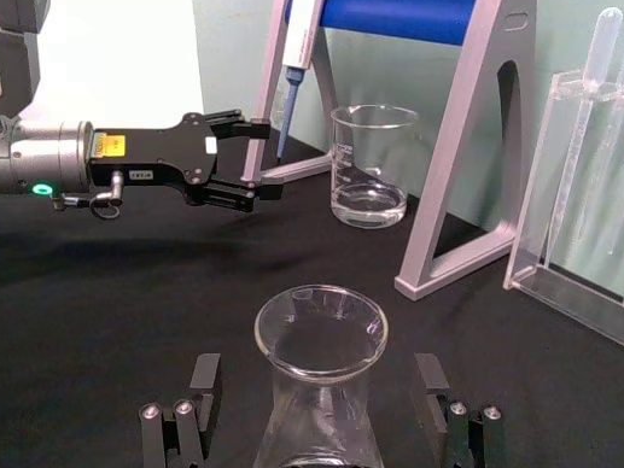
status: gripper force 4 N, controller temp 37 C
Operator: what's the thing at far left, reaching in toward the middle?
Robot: A robot arm with a black gripper
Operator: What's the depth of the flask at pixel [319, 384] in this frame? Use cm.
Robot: approximately 14.1 cm
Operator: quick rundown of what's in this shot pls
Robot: A lab bench with a black surface holding glassware, a pipette on a stand and a clear rack, with a robot arm reaching in and gripper jaws at the bottom edge.
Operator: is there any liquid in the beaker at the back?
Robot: Yes, there's a little clear liquid at the bottom of it.
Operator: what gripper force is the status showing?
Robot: The gripper force is 4 N.
